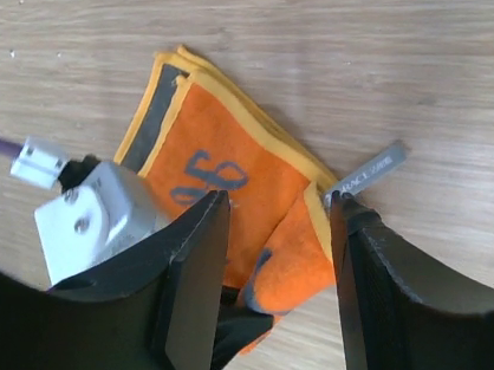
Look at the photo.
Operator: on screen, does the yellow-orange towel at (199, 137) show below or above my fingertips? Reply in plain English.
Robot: The yellow-orange towel at (199, 137) appears above the fingertips in the picture.
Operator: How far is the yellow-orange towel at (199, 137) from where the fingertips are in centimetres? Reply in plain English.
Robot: Distance from the fingertips to the yellow-orange towel: 18.5 centimetres.
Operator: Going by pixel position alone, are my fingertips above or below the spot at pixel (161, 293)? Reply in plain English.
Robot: The fingertips appear above the spot at pixel (161, 293) in the camera image.
